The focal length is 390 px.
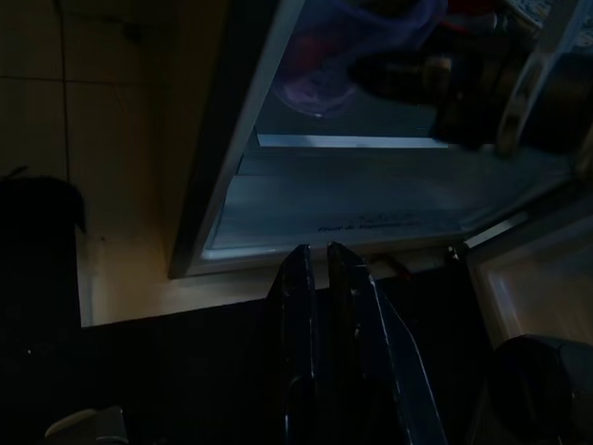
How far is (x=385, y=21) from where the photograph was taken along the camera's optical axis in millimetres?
252

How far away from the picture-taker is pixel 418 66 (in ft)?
0.796

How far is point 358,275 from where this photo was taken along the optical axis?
0.084 m

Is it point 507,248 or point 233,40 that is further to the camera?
point 507,248

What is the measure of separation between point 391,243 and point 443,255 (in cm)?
16.0

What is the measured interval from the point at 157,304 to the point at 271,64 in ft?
1.259

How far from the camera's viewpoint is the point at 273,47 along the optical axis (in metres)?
0.205

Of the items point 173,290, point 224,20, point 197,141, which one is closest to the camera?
point 224,20

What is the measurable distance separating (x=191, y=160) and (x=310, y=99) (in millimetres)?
101

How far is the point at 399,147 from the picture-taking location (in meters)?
0.353

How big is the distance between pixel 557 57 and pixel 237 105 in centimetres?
17.5

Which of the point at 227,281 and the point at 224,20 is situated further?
the point at 227,281

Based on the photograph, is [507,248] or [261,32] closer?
[261,32]

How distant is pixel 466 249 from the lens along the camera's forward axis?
0.659 metres

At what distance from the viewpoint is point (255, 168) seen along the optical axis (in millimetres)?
328

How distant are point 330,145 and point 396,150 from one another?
0.070 meters

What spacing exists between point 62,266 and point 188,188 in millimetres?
279

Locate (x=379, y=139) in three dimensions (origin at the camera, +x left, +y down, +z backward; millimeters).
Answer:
(-74, -74, -347)

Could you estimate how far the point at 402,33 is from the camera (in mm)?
262

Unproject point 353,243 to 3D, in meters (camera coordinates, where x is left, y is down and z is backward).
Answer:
(-0.080, 0.028, -0.539)

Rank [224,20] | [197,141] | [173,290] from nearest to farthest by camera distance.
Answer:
[224,20]
[197,141]
[173,290]

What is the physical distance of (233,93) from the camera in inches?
8.94

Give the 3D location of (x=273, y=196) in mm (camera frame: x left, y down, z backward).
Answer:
(22, -26, -384)
